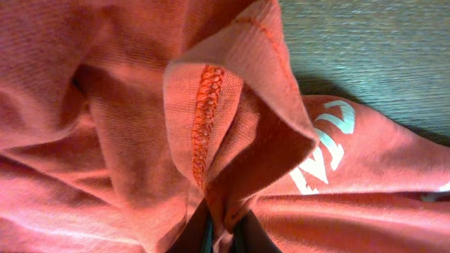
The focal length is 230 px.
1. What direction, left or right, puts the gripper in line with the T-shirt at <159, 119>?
left
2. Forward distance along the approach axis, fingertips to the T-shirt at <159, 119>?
about 0.015 m
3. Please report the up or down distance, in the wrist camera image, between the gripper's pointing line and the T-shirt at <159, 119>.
up by 0.034 m
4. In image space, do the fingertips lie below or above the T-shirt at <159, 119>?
below
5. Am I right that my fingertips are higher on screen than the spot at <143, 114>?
no
